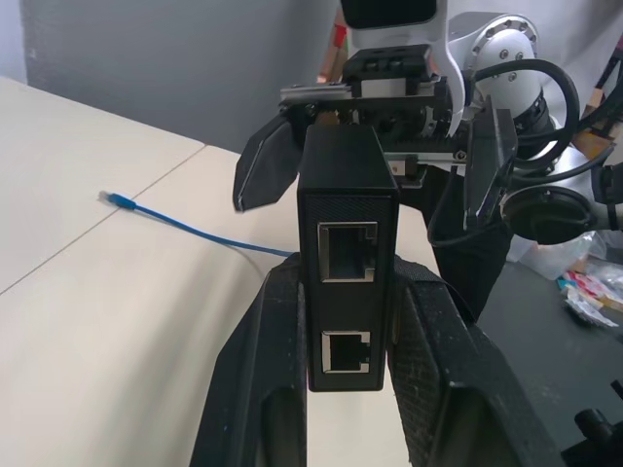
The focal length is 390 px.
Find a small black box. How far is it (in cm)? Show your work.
Position in the image: (348, 201)
Edges: (301, 258), (393, 258)
Size in the image = 393 - 301 = 92 px
Real size ≈ 1.9 cm
Depth = focal length × real size / size in the image = 390 × 1.9 / 92 = 8.1 cm
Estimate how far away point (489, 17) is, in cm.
25.0
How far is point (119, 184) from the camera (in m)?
0.458
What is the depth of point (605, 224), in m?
0.305
